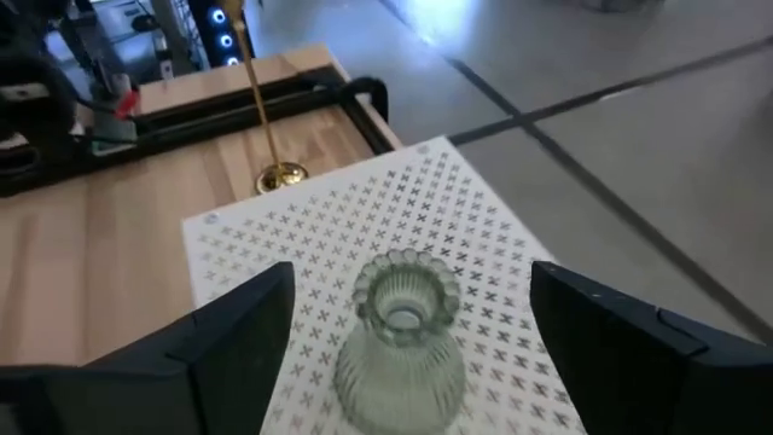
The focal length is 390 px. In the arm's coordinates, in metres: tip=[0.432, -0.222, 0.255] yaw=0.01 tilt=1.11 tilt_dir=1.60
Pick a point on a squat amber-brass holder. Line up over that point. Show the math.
Squat amber-brass holder: at (283, 174)
Where the gripper would land: (418, 350)
Gap right in the picture ≈ -0.145 m
Gap up in the picture ≈ 0.301 m
Picture right, in the arm's axes = (cos(yaw), sin(yaw)) = (cos(0.01), sin(0.01)) = (1.000, 0.010)
Picture up, in the arm's axes = (-sin(yaw), cos(yaw)) = (-0.010, 1.000)
Move = gap right · picture right + gap up · picture up = -0.145 · (1.000, 0.010) + 0.301 · (-0.010, 1.000) = (-0.148, 0.300) m
New position = tip + move = (0.432, -0.222) + (-0.148, 0.300) = (0.284, 0.078) m
Length of the move = √((-0.148)² + 0.300²) = 0.335 m
Lined up to begin with (within 0.02 m)? 0.335 ≥ 0.02, so no
